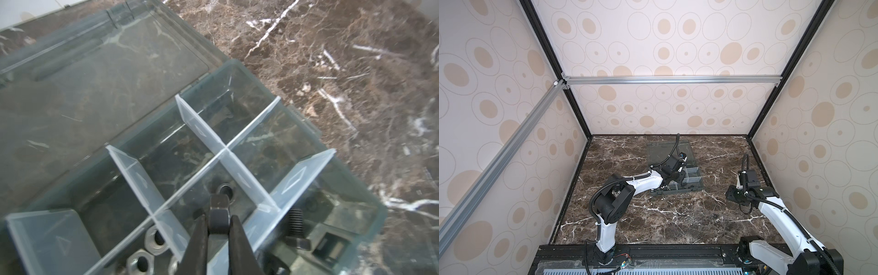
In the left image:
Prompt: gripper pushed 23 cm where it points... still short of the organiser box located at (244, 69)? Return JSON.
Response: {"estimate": false}

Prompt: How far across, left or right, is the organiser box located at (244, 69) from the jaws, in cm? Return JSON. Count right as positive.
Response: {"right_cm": 2.9}

